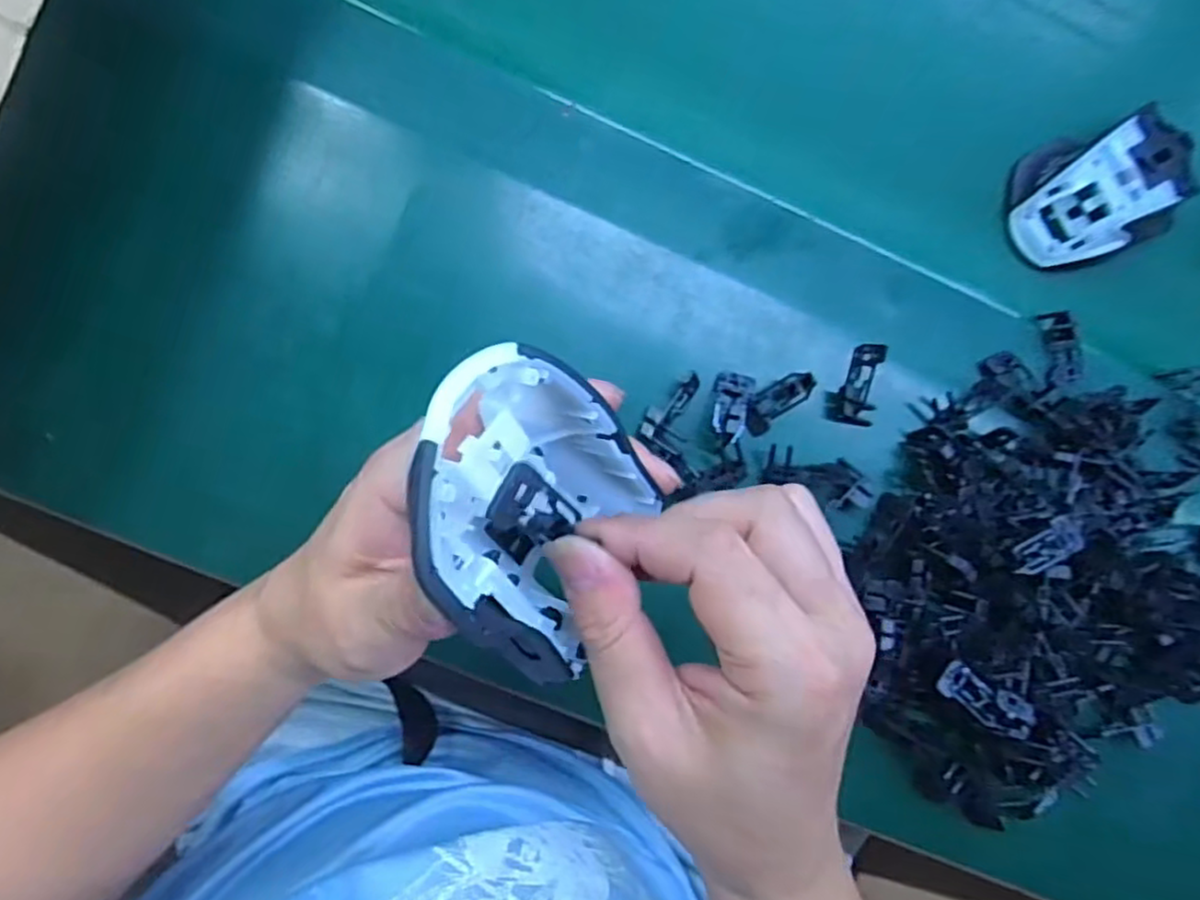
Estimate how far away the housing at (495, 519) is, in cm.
21.3
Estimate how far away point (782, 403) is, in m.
0.39
